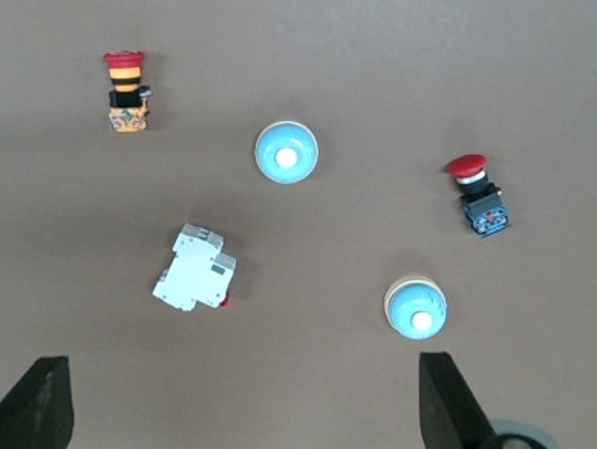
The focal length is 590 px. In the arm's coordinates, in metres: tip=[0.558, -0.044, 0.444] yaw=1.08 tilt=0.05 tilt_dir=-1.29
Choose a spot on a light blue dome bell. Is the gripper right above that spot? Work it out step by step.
Light blue dome bell: at (285, 146)
Spot straight below the gripper: (284, 145)
Error right in the image ≈ 0.001 m
Error up in the image ≈ 0.000 m
Image right, in the arm's axes = (cos(yaw), sin(yaw)) = (cos(1.08), sin(1.08)) = (0.471, 0.882)
Image up, in the arm's axes = (-sin(yaw), cos(yaw)) = (-0.882, 0.471)
Move = error right × image right + error up × image up = 0.001 × (0.471, 0.882) + 0.000 × (-0.882, 0.471) = (0.000, 0.001) m
Goal = tip + move = (0.558, -0.044) + (0.000, 0.001) = (0.558, -0.043) m
Length of the move = √(0.000² + 0.001²) = 0.001 m
Lined up (within 0.02 m)? 0.001 < 0.02, so yes
